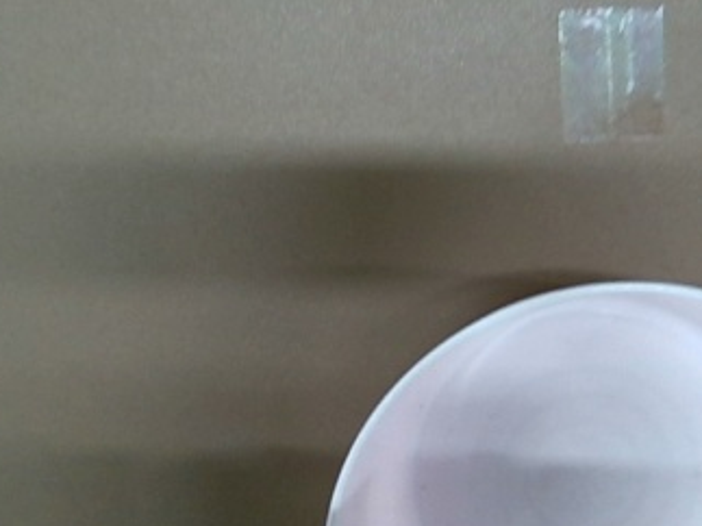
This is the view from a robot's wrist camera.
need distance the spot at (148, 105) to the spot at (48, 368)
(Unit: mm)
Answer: 70
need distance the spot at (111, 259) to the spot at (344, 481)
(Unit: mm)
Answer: 81
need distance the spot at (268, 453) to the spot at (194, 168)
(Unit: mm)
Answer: 73
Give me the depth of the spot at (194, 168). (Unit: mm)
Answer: 203
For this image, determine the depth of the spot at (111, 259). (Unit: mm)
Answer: 209
